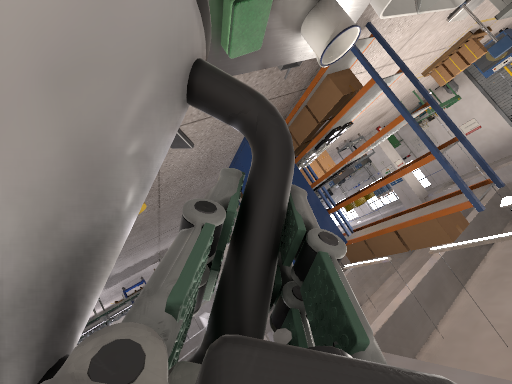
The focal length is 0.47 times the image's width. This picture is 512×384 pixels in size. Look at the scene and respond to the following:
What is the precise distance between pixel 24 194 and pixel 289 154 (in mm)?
97

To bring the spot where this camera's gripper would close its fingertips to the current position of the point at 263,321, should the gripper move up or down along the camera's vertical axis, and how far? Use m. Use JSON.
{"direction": "down", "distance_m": 0.030}

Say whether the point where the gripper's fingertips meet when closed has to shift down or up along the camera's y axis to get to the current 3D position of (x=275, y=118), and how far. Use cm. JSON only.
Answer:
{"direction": "up", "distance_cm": 5.8}

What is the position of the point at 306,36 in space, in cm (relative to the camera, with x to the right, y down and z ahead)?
(9.9, -30.5, 49.5)

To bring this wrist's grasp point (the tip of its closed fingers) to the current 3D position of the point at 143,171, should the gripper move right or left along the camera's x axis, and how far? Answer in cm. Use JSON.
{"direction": "left", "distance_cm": 4.5}

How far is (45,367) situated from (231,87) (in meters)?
0.128

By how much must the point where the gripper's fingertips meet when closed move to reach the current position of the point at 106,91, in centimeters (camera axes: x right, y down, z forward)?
(-4.5, -5.3, -5.4)

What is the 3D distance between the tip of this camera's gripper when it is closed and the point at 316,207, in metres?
3.133

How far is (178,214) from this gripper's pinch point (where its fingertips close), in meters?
4.886

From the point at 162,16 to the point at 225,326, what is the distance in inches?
4.69

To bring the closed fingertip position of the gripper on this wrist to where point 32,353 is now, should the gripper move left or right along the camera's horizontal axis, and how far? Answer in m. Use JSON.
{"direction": "left", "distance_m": 0.063}

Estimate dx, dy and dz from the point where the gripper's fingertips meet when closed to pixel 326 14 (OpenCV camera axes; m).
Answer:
(0.129, -0.342, 0.322)

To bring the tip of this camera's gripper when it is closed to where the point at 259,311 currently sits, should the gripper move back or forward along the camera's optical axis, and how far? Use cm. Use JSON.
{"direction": "back", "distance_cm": 3.6}

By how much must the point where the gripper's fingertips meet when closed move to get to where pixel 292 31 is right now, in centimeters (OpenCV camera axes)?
(7.4, -33.7, 36.2)

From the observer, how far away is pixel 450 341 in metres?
3.962

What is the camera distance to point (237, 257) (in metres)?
0.104

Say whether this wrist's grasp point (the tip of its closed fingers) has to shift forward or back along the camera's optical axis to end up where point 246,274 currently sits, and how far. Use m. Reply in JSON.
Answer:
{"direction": "back", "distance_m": 0.034}

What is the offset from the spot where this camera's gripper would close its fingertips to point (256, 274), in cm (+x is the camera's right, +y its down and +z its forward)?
(0.2, 1.2, -3.4)

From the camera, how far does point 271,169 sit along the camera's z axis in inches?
4.62

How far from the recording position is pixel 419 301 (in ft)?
14.820
